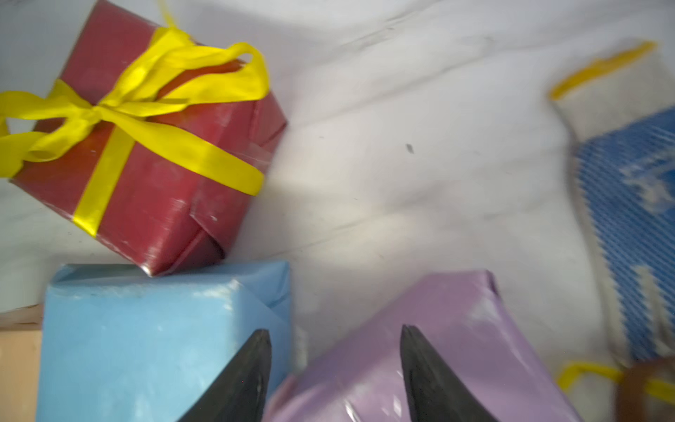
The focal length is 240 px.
From the camera's view, if the gripper moved a little rightward, would the space between it and the yellow ribbon bow located at (172,55) get smaller or larger? Answer: Larger.
Seen from the wrist camera, if the arm fetches the yellow ribbon bow located at (172,55) and brings it back to the gripper's starting point, is the trip back a move to the left? Answer: No.
